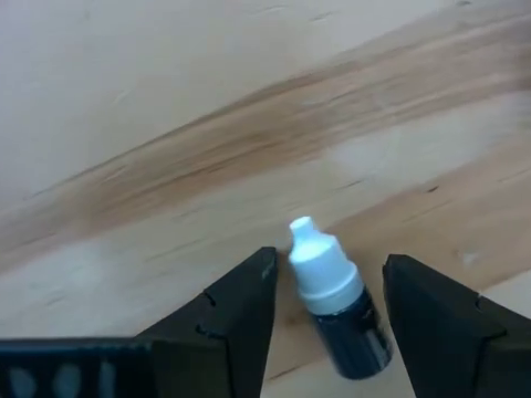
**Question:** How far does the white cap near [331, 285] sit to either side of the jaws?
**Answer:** left by 0.001 metres

